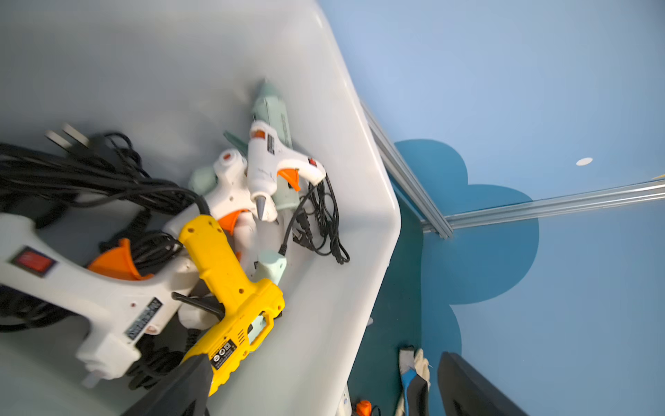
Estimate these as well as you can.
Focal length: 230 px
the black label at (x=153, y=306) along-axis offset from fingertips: 6.6 cm
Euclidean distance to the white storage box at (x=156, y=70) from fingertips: 21.7 cm
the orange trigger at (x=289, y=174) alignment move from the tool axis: left: 4.5 cm / up: 1.4 cm
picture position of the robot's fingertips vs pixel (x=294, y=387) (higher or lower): higher
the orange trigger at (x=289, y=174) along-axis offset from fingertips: 20.2 cm
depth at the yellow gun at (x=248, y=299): 20.0 cm
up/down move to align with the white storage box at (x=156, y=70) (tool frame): up: 10.6 cm
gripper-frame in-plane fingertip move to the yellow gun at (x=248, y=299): left: 6.9 cm / down: 5.7 cm
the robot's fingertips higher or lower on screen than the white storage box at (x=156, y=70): lower
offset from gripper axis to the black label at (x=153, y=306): left: 13.0 cm / down: 4.1 cm
